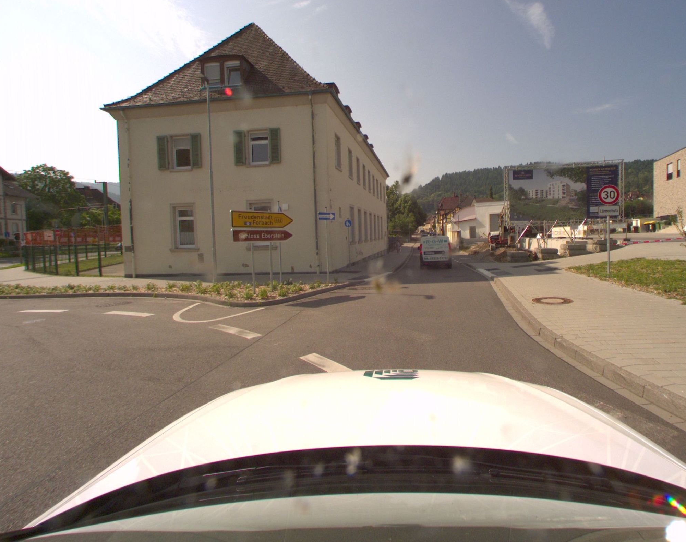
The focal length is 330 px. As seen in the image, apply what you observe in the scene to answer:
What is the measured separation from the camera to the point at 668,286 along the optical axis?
638 cm

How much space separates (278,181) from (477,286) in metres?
10.9

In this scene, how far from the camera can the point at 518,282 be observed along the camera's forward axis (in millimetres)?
9376

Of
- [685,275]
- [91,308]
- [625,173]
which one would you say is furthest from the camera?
[625,173]

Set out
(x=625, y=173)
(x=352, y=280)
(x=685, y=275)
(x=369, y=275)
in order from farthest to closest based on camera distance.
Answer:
(x=625, y=173), (x=369, y=275), (x=352, y=280), (x=685, y=275)

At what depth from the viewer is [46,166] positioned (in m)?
78.4

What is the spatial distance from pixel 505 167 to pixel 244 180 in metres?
14.7

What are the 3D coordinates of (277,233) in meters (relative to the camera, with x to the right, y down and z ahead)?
(-1.97, -1.18, 10.63)

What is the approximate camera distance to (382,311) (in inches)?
286

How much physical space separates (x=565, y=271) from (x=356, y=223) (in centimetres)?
1332

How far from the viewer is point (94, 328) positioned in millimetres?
7265

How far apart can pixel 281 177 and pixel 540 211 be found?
1476 cm

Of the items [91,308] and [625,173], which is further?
[625,173]

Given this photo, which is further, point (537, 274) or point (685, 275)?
point (537, 274)

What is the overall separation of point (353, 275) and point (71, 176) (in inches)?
3623

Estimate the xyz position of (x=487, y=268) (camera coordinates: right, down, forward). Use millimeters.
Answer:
(7140, -113, 15625)

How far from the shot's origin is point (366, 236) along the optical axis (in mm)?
26203

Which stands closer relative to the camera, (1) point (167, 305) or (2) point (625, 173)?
(1) point (167, 305)

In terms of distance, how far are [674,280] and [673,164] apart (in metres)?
56.0

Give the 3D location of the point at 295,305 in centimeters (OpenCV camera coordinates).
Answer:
(-115, 84, 869)

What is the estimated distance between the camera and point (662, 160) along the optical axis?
147ft

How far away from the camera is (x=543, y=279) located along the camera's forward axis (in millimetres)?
9540

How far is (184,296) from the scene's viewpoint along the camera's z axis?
10.8m
